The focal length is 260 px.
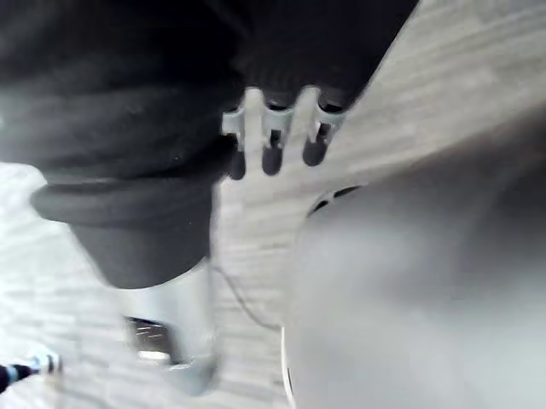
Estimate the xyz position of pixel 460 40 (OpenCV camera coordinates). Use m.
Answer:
(0.378, -0.340, 0.495)

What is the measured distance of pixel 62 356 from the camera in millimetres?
1062

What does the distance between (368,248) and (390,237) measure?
1.3cm

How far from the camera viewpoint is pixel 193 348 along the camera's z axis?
0.09 metres

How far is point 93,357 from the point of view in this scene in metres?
0.95

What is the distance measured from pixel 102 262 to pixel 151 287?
0.044 feet

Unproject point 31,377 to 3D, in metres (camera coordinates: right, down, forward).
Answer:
(-1.114, 0.776, 1.193)

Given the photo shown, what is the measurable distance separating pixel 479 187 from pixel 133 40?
156 mm

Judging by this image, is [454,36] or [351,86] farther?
[454,36]

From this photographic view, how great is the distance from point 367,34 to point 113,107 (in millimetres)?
66

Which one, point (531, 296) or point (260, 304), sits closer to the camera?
point (531, 296)

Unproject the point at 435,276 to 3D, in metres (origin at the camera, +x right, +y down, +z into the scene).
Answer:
(0.083, 0.030, 0.127)

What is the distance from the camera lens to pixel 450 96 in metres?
0.49

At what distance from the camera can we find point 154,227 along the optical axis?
0.06m

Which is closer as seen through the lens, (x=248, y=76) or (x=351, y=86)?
(x=248, y=76)

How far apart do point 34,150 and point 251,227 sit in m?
0.62

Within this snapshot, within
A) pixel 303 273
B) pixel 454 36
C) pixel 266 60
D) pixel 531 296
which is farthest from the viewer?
pixel 454 36

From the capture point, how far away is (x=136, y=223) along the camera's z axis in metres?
0.06

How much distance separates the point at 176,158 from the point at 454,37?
68.2 centimetres

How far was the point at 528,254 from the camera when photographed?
105mm

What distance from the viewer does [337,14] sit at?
0.06 meters

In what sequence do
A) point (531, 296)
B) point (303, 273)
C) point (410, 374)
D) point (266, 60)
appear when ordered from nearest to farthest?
point (266, 60), point (531, 296), point (410, 374), point (303, 273)

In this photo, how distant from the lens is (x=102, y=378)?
0.91 metres
